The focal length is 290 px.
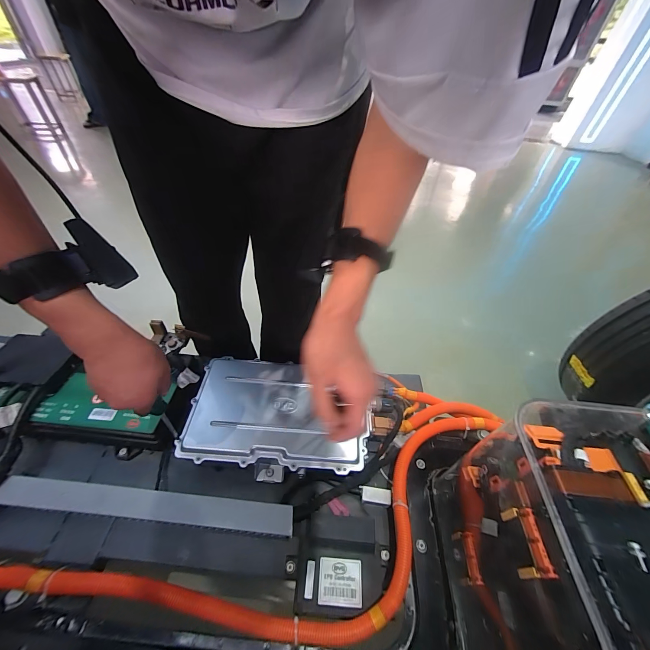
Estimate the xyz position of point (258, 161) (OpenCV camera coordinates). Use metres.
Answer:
(-0.096, -0.236, 0.413)

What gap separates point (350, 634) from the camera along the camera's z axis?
35.8 centimetres

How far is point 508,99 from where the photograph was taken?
184 mm

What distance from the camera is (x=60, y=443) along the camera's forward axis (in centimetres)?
53.4

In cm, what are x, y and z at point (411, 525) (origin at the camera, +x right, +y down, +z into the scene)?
(13.2, 30.6, 43.5)

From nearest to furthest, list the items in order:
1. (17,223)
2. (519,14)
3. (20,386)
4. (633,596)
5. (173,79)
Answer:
(519,14)
(633,596)
(17,223)
(173,79)
(20,386)

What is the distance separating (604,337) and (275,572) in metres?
0.906

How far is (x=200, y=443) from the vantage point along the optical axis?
47.1cm

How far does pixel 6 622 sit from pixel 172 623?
0.610 feet

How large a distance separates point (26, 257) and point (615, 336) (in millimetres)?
1077

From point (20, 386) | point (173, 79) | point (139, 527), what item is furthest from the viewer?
point (20, 386)

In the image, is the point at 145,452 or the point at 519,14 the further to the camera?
the point at 145,452

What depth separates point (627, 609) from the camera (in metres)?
0.207

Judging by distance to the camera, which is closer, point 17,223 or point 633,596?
point 633,596

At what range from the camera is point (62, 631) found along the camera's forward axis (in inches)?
13.33

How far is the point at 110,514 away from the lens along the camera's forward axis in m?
0.434

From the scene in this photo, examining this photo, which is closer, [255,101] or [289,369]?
[255,101]

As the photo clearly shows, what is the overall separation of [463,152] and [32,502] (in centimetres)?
71.4

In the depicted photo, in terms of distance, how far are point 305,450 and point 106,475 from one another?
0.353 m

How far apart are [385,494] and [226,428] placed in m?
0.292

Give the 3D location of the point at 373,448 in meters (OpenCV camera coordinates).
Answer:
(0.095, 0.240, 0.555)

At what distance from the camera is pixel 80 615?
34.9 cm

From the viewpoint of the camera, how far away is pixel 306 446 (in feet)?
1.579
